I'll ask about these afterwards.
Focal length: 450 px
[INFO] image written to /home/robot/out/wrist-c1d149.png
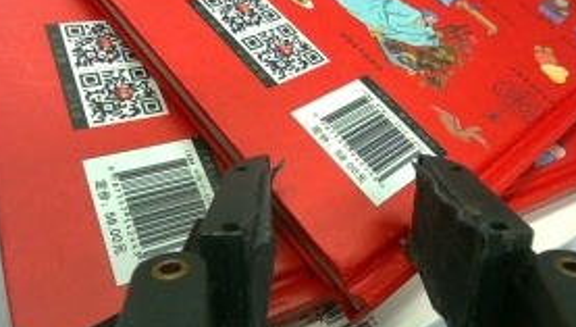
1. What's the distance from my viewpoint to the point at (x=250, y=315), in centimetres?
7.2
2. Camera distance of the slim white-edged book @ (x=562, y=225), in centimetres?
15.7
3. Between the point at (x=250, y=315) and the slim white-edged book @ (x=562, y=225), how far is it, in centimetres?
13.5
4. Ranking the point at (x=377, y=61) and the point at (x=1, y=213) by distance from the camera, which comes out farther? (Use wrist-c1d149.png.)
point at (x=377, y=61)
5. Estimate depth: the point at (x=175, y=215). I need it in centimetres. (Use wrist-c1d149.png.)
9.4
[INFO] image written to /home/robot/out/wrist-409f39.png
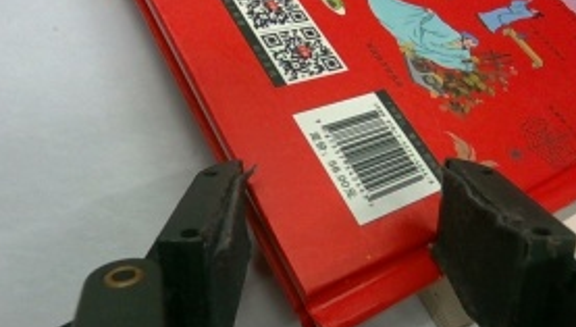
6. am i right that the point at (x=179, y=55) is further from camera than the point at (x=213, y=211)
Yes.
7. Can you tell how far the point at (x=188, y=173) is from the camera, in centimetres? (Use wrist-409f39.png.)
13.5
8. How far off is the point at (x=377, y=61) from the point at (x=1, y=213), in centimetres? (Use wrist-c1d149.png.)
12.0
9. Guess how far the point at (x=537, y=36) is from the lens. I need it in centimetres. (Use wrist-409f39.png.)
17.0
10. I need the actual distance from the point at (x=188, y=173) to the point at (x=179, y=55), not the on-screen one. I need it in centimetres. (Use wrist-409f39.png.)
3.6
